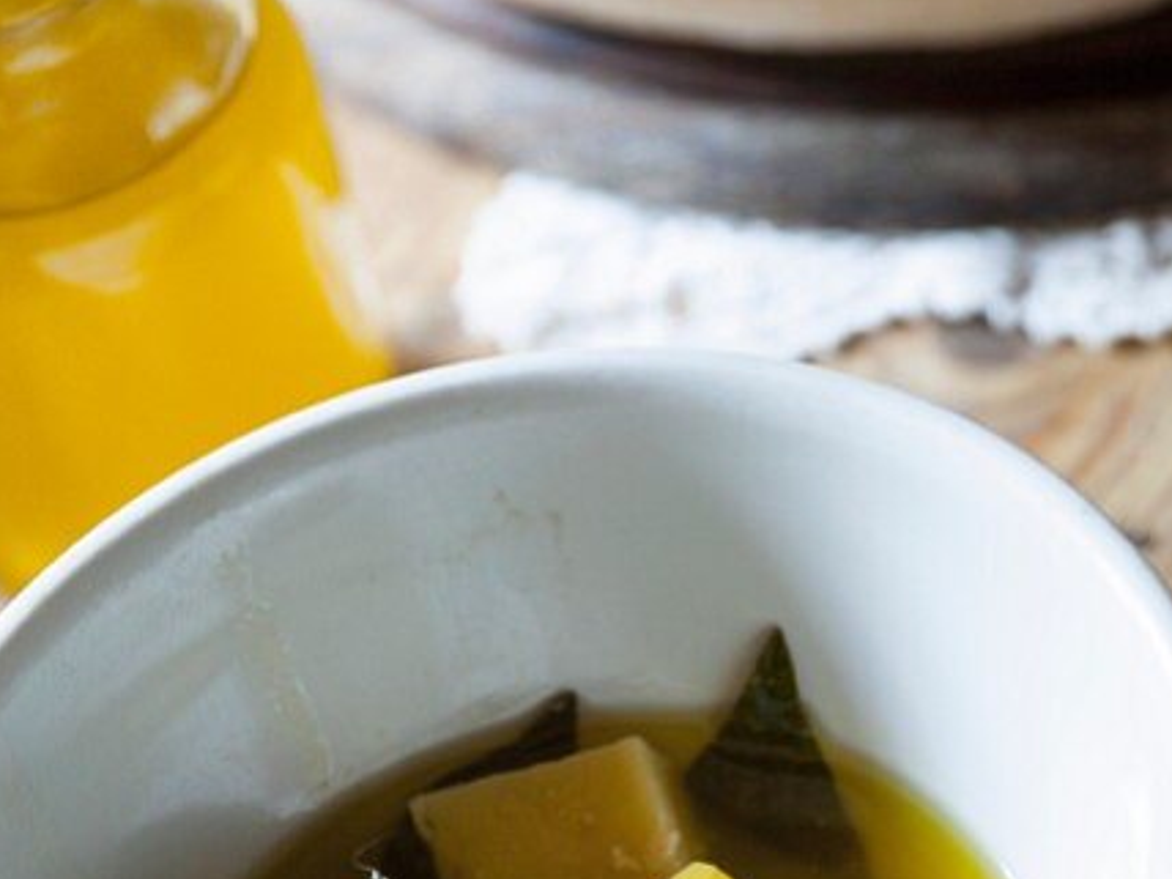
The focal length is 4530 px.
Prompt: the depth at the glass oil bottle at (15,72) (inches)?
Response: 21.6 in or so.

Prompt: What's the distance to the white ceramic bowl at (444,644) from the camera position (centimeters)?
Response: Looks like 50.7 cm.

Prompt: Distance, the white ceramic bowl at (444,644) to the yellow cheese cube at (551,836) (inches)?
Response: Roughly 1.1 in.

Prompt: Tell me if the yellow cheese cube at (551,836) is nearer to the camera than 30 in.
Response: Yep

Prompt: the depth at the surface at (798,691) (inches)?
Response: 19.8 in, roughly.

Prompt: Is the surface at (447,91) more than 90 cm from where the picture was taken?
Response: Nope

